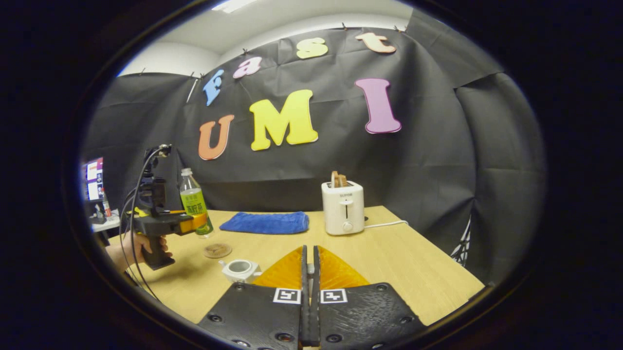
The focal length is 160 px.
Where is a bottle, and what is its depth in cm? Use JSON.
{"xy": [193, 201], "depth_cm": 26.2}
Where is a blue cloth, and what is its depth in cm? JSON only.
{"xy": [265, 222], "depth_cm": 56.5}
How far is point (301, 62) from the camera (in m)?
0.674
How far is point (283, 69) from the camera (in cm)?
70.6
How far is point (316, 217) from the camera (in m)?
0.649
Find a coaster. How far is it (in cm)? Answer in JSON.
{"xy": [217, 250], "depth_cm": 34.4}
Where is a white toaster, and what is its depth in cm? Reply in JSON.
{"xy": [343, 208], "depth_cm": 44.1}
